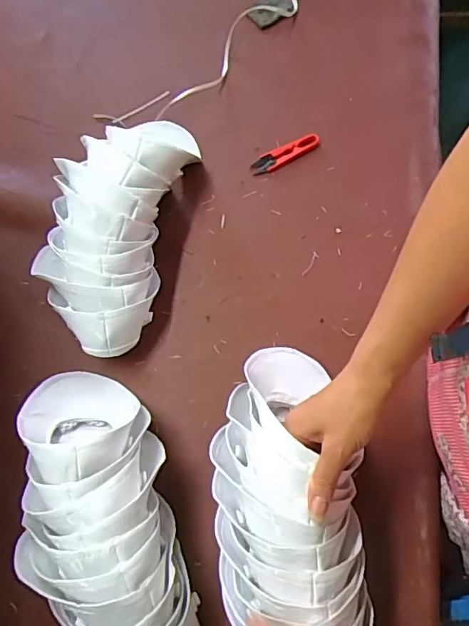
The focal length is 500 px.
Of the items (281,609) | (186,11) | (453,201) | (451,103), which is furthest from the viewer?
(451,103)

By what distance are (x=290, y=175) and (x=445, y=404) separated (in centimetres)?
38.5

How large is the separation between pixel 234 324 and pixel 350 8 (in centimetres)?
53.1

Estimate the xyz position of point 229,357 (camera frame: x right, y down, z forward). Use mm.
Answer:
(-7, 55, 613)

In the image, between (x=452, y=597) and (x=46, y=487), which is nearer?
(x=46, y=487)

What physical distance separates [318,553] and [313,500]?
47 mm

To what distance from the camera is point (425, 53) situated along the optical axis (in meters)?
0.727

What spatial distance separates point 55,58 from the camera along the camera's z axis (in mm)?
733

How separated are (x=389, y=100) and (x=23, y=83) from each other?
0.528 meters

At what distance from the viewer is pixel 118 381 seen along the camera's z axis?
0.606 meters

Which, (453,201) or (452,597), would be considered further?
(452,597)

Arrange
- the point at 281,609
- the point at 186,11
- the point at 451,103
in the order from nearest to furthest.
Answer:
1. the point at 281,609
2. the point at 186,11
3. the point at 451,103

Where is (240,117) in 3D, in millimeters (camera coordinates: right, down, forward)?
(9, -282, 721)

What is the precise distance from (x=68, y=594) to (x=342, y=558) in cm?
24.7

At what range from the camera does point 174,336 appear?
621 mm

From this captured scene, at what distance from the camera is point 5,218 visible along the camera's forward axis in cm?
68.3

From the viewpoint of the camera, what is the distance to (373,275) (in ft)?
2.082

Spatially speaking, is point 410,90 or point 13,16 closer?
point 410,90

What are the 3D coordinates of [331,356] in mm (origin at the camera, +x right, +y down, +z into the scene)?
(117, 52, 598)

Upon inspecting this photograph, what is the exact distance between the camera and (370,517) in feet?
1.794

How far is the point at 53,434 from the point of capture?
54.9cm

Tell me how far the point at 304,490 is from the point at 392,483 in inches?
6.46

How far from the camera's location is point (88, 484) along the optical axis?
0.460 m
